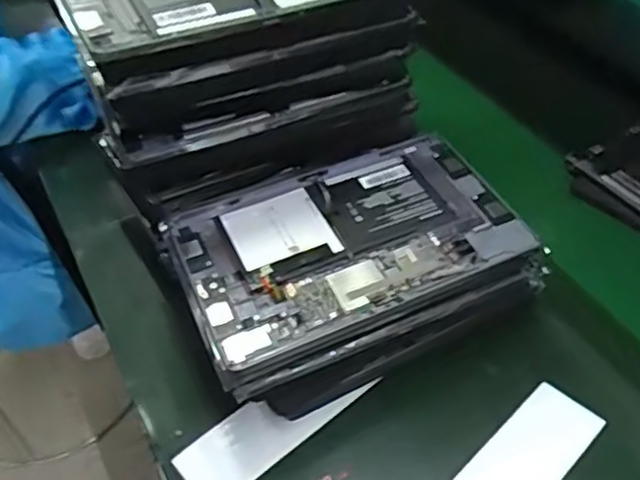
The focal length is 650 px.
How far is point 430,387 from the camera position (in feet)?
1.703

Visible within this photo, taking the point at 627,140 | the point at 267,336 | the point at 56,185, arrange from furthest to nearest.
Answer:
1. the point at 56,185
2. the point at 627,140
3. the point at 267,336

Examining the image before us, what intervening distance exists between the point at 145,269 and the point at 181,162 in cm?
14.3

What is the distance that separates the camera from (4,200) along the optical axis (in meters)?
0.959

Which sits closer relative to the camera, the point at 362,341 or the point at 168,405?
the point at 362,341

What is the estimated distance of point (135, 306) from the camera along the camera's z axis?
0.620m

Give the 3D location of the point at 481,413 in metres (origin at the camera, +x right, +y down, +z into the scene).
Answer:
(0.128, 0.137, 0.494)

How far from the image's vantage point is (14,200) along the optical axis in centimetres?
97.4

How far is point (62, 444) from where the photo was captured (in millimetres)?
1398

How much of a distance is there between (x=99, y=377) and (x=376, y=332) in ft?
3.657

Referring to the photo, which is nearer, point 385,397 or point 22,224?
point 385,397

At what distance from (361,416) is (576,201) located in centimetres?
33.3

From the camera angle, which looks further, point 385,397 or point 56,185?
point 56,185

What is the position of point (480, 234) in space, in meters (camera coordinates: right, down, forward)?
(0.128, -0.004, 0.503)

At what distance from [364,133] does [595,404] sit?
30.8 centimetres

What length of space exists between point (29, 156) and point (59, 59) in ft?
0.898

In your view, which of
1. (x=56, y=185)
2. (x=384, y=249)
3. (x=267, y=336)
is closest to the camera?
(x=267, y=336)

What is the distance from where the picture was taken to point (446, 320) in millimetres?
506

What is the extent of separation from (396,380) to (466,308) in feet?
0.280

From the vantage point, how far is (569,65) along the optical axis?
106.2 centimetres

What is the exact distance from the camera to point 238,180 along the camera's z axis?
0.588 m

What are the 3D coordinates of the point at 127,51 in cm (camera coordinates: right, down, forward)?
(-12.9, -12.8, 47.2)

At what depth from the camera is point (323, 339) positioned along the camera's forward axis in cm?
45.1
